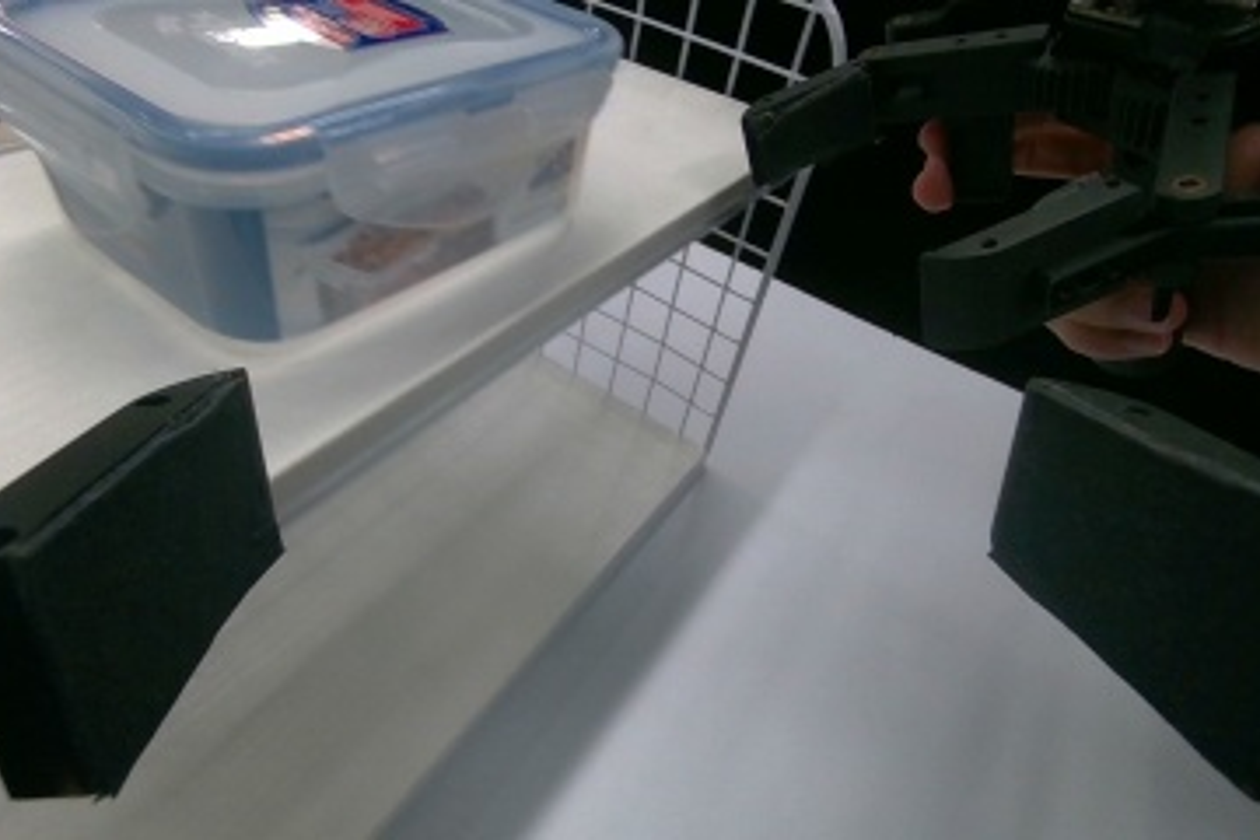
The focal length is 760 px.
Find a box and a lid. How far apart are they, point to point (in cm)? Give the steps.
Box: at (299, 148), depth: about 13.2 cm
Lid: at (243, 78), depth: about 14.5 cm
Offset in the image plane: about 2.4 cm
Depth offset = 14.5 - 13.2 = 1.3 cm
Distance = sqrt(offset in the image plane^2 + depth offset^2) = sqrt(2.4^2 + 1.3^2) = 2.7 cm
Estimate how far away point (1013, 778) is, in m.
0.33
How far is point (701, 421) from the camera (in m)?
0.47
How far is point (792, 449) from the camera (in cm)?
46.5
